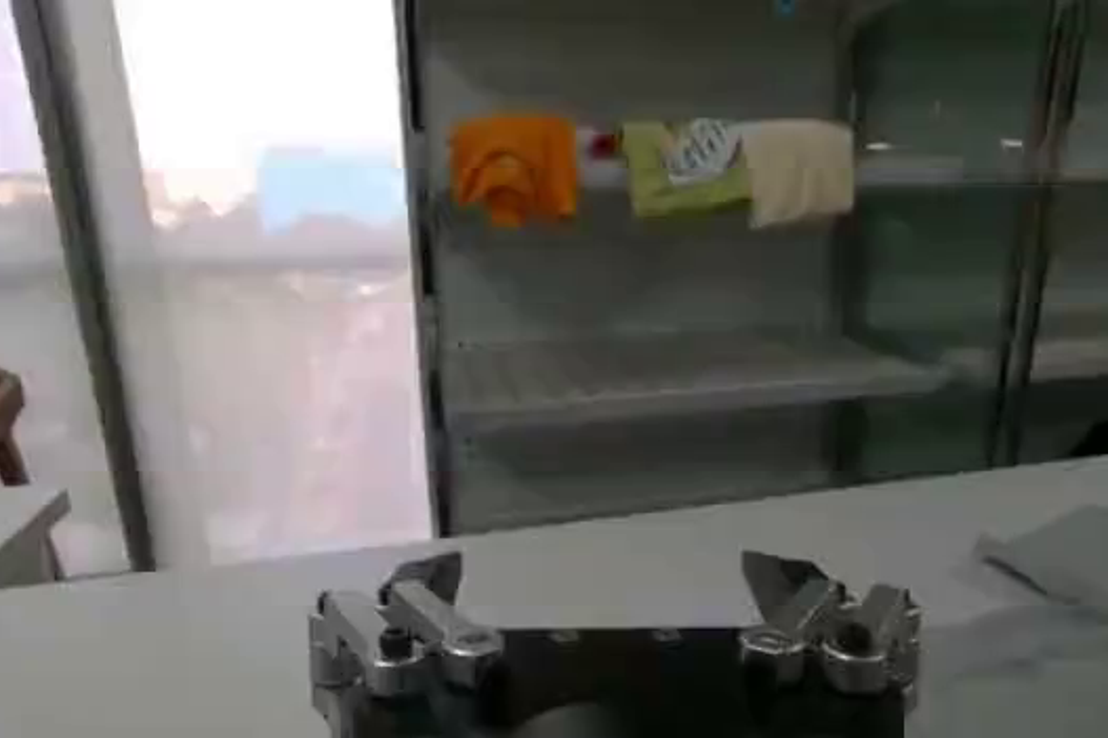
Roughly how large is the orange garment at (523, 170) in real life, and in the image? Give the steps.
Physical size ≈ 18.0 cm
Edge pixels: (453, 170), (577, 170)
Size in pixels = 577 - 453 = 124 px
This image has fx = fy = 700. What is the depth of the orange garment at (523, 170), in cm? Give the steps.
Depth = focal length × physical size / size in pixels = 700 × 18.0 / 124 = 101.6 cm
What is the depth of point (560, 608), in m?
0.451
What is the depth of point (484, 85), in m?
1.354
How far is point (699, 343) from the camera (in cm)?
144.6
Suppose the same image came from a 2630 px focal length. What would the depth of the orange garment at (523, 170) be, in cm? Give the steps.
Depth = focal length × physical size / size in pixels = 2630 × 18.0 / 124 = 381.8 cm
